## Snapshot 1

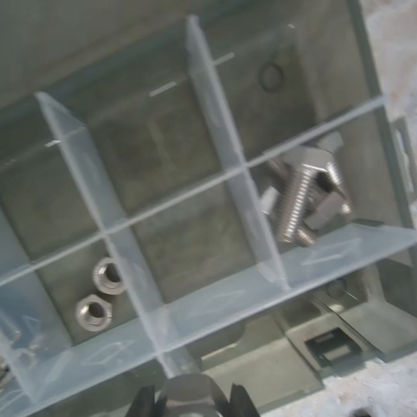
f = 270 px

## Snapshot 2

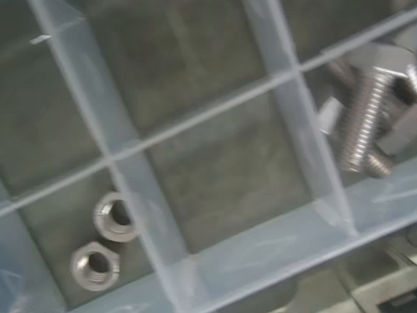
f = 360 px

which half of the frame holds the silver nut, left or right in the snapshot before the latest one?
Left
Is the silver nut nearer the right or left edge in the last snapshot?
Left
